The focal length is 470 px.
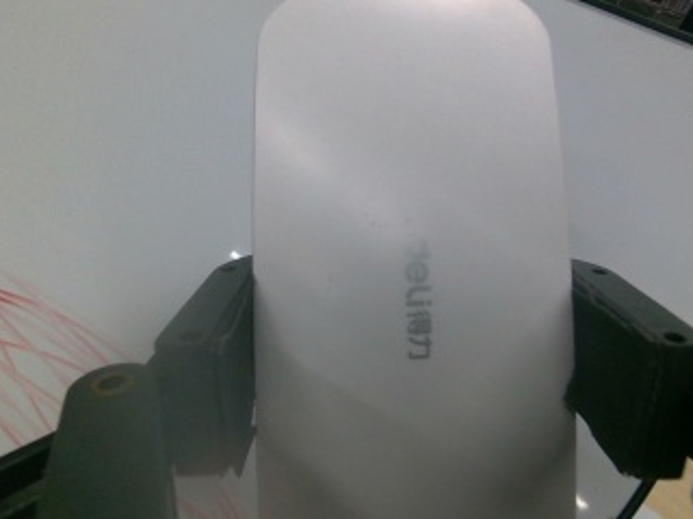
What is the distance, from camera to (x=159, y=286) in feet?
0.63

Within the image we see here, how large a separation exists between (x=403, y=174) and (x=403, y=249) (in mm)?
14

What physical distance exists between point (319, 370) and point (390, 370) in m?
0.01

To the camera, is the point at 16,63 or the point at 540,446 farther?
the point at 16,63

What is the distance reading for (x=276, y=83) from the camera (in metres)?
0.09

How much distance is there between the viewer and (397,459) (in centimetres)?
8.1

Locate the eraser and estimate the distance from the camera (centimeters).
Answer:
(410, 260), 8.2 centimeters

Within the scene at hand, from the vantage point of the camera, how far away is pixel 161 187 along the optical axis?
20.2 centimetres

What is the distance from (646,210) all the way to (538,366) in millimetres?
97

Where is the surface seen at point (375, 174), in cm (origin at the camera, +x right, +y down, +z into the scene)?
(0.5, -1.5, 8.4)

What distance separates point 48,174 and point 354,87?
0.19 meters

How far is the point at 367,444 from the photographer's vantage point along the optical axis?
0.08 m

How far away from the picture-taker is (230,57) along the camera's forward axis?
0.21 meters

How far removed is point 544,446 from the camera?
84 mm

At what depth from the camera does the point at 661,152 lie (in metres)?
0.15

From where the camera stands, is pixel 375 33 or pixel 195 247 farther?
pixel 195 247

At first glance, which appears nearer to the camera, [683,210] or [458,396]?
[458,396]

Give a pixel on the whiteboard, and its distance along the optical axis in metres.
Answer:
(70, 163), 0.219 metres

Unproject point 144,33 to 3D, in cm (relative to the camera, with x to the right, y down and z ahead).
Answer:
(-9.6, -10.7, 22.6)
